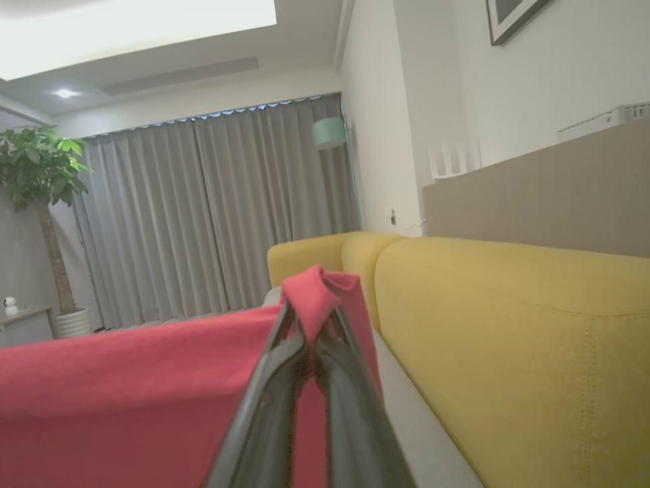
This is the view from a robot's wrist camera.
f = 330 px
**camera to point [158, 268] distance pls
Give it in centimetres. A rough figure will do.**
356 cm

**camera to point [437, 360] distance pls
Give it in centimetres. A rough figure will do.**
77 cm

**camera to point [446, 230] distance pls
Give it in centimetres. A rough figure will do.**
145 cm

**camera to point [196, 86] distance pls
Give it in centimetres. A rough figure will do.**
347 cm

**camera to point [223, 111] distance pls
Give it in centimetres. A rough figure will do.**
349 cm

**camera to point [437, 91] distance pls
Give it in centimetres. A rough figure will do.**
167 cm

